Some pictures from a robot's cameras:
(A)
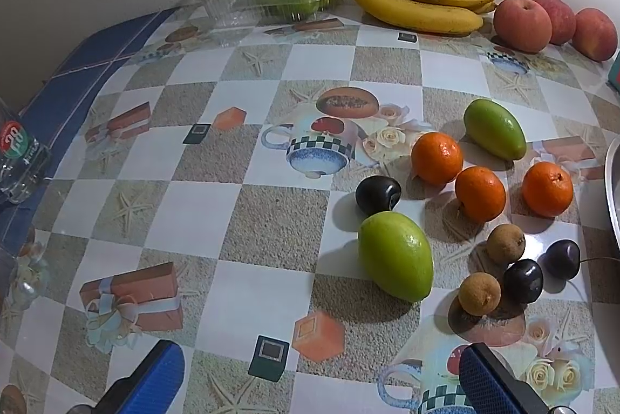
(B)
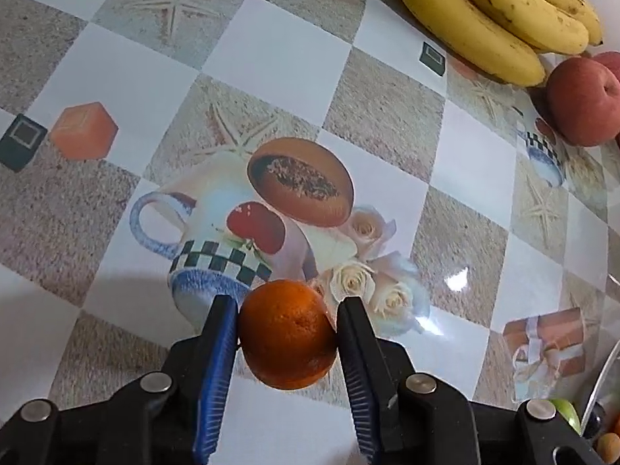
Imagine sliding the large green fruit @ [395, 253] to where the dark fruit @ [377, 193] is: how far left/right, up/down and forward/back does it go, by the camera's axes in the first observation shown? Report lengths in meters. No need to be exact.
Left: 0.00 meters, up: 0.04 meters, forward: 0.03 meters.
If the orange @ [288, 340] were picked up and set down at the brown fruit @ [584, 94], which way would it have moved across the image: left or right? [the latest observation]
Right.
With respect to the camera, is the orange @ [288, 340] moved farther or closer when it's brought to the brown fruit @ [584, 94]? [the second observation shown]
Farther.
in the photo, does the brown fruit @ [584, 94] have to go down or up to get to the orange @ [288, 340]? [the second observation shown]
Down.
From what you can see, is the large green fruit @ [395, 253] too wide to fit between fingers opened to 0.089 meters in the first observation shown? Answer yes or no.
No.
